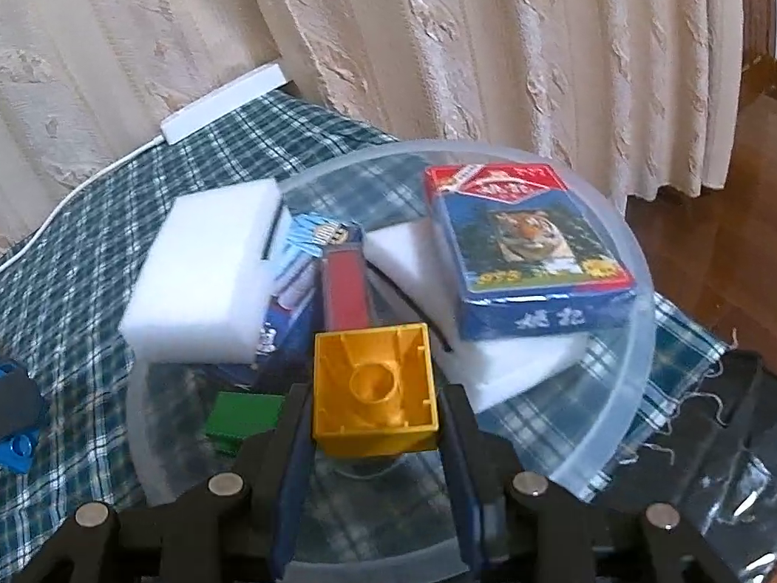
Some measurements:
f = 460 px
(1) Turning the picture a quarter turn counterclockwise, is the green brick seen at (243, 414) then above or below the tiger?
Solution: below
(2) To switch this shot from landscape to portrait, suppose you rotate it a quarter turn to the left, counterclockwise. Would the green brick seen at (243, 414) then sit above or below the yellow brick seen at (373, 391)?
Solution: below
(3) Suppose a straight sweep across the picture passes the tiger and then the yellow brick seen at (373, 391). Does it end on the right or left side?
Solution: left
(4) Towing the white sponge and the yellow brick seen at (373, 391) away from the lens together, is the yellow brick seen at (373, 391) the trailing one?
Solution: yes
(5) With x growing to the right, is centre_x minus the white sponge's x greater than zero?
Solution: yes
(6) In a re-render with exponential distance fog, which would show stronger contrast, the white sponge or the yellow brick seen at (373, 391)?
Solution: the yellow brick
